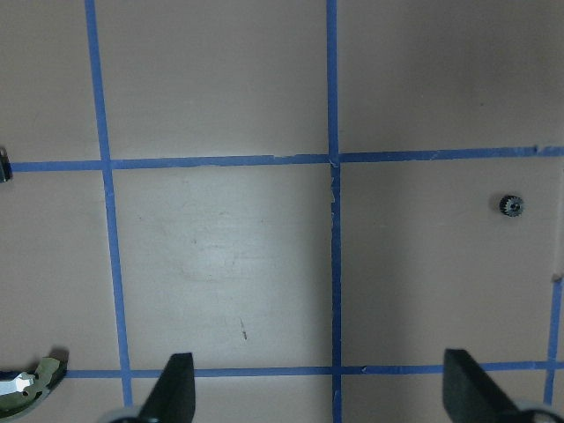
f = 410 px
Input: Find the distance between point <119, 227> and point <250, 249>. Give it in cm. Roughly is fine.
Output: 14
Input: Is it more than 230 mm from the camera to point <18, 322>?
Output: Yes.
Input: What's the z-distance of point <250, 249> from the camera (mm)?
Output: 445
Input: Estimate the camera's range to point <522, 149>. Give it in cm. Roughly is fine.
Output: 42
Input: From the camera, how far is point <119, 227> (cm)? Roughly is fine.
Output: 44
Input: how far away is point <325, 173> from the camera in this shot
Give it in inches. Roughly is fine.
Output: 17
